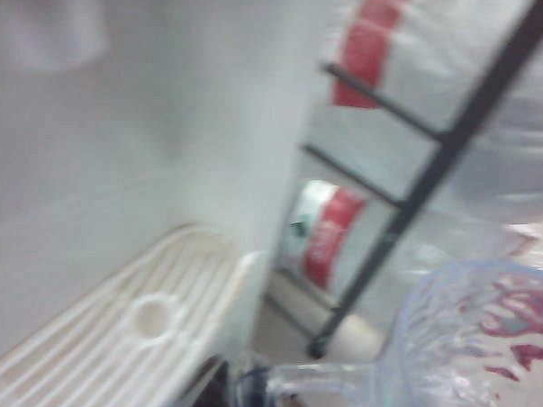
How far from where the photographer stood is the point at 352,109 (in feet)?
1.357

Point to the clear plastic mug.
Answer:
(471, 347)

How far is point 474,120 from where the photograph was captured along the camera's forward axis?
290mm

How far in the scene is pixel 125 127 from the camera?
142mm

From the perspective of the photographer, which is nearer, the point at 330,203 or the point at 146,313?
the point at 146,313

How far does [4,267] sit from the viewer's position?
137 mm

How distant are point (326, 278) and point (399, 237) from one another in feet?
0.862

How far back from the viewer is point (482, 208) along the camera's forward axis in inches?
15.68

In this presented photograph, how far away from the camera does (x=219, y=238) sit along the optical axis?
0.213 metres

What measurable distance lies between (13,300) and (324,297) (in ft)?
1.941

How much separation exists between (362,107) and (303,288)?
1.358 feet

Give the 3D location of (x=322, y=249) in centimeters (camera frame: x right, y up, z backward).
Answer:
(8.0, -7.2, -63.2)

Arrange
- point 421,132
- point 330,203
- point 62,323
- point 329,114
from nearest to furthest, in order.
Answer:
point 62,323 → point 421,132 → point 329,114 → point 330,203

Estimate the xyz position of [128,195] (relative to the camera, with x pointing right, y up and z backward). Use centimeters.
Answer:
(-5.7, 0.3, -16.5)

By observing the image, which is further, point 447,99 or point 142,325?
point 447,99

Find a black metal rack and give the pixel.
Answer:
(431, 172)

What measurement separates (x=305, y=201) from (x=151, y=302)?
1.476 feet

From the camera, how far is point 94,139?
13.5 centimetres

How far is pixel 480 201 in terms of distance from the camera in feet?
1.286
